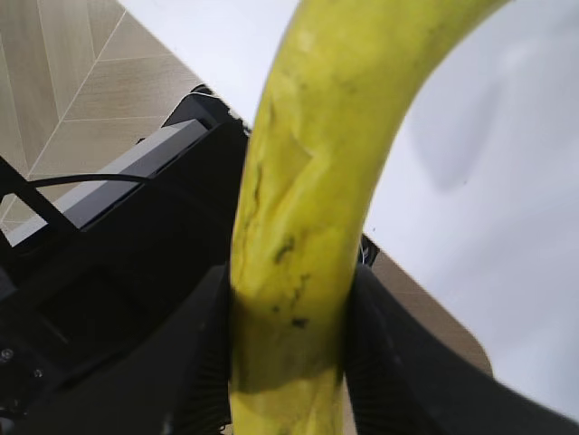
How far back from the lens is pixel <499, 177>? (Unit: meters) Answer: 0.229 m
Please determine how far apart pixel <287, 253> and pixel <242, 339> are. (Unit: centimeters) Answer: 2.5 cm
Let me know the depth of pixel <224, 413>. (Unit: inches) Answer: 3.9 in
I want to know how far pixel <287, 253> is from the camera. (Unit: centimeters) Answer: 9.2 cm
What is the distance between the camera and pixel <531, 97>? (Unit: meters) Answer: 0.216 m
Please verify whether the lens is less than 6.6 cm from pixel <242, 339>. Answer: Nope
